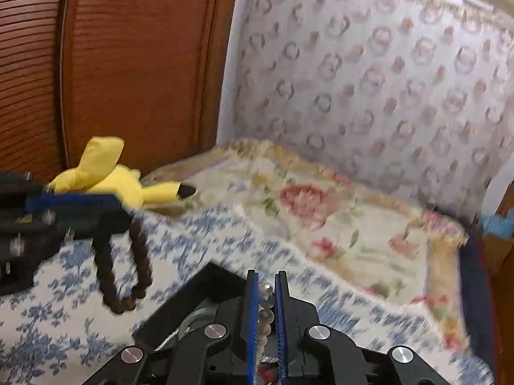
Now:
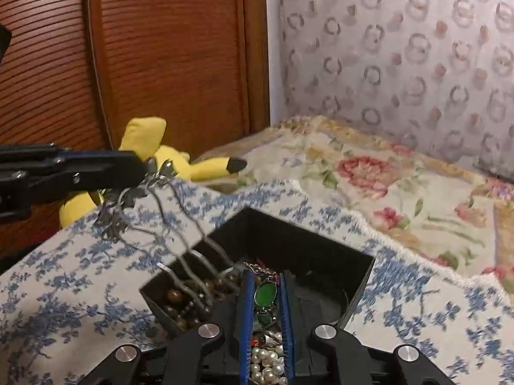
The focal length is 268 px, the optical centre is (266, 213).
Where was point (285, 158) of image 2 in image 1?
[231, 183]
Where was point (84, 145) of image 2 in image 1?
[39, 154]
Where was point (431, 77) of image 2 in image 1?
[381, 110]
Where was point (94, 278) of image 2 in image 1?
[72, 311]
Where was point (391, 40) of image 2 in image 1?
[347, 71]
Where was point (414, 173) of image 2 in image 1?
[352, 205]
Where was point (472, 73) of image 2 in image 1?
[422, 110]
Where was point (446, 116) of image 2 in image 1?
[391, 147]
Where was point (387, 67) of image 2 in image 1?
[338, 96]
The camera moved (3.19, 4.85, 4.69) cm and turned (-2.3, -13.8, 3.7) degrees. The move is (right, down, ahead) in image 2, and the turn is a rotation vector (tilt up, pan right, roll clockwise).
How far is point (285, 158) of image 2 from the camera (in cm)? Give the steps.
Match in image 1: (231, 183)
Lens distortion: small
Without the rotation = (231, 183) rotated by (2.3, 13.8, -3.7) degrees = (294, 172)
Shift in y = 172 − 158 = 14 px
Pixels from centre = 172 − 213 = -41 px
Depth = (focal length × move down − pixels from centre × move ahead) / shift = (268 × 4.85 − (-41) × 4.69) / 14 = (1299.8 − (-192.29)) / 14 = 1492.09 / 14 = 106.6 cm
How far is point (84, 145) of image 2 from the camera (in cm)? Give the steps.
Match in image 1: (39, 154)
Lens distortion: too large to triangulate
Depth ≈ 72.9 cm
